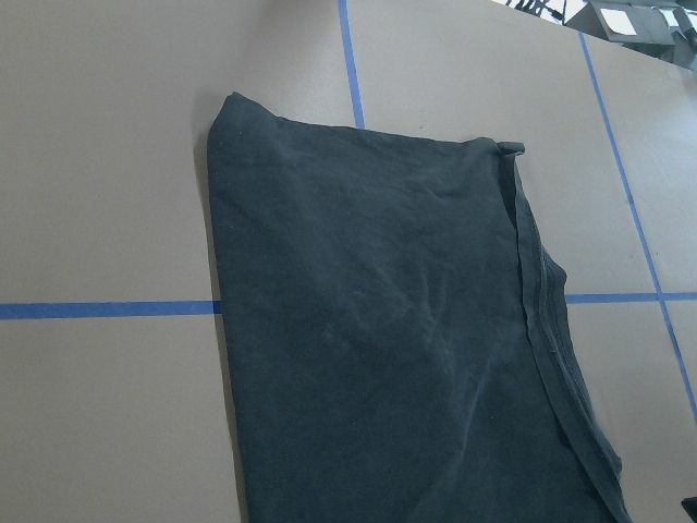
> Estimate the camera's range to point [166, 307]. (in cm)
35.3
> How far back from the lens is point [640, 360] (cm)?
57.1
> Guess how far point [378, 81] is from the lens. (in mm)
520
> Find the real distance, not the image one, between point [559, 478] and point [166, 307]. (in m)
0.368
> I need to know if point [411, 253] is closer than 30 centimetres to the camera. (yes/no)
no
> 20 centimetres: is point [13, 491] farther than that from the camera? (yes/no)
yes
